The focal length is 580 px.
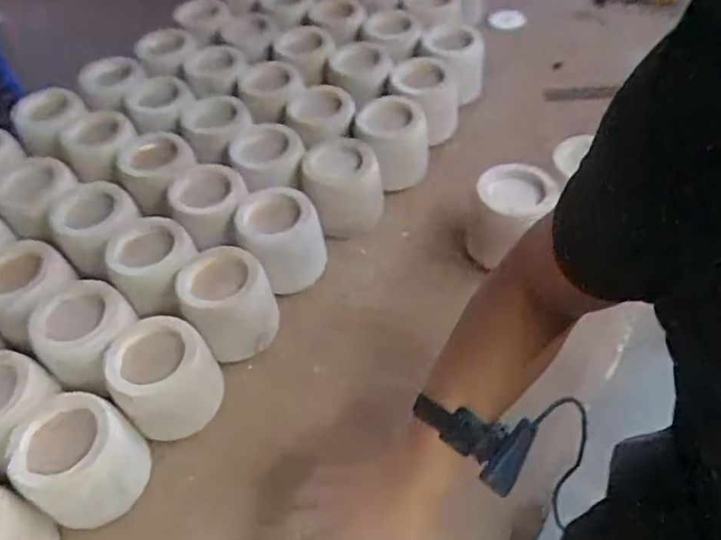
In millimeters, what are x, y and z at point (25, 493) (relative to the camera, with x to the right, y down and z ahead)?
(-369, 246, 630)

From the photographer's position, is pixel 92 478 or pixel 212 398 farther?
pixel 212 398

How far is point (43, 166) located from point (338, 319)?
1.838 ft

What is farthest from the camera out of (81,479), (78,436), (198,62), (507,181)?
(198,62)

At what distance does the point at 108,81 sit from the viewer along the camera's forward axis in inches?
39.29

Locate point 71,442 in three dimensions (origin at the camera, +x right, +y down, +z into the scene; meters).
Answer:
(-0.353, 0.211, 0.702)

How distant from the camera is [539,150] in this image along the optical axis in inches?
51.74

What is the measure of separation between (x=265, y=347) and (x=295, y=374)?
2.44 inches

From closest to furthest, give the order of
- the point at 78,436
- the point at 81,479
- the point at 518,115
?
the point at 81,479
the point at 78,436
the point at 518,115

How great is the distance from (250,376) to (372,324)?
207 mm

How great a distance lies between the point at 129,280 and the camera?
2.626 ft

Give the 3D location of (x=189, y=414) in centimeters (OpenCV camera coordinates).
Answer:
(-21.8, 18.4, 73.3)

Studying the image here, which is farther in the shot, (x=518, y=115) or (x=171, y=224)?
(x=518, y=115)

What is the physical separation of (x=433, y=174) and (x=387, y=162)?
0.12 m

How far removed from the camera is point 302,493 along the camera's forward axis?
58.6cm

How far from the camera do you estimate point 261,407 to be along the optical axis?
83.1cm

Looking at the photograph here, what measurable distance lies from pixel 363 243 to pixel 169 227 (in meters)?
0.30

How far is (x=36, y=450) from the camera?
2.263ft

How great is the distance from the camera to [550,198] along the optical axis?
831mm

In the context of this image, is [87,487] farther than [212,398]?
No

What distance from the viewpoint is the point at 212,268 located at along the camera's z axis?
776 millimetres

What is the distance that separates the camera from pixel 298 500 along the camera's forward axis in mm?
584

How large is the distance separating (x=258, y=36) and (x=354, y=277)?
62.3 cm
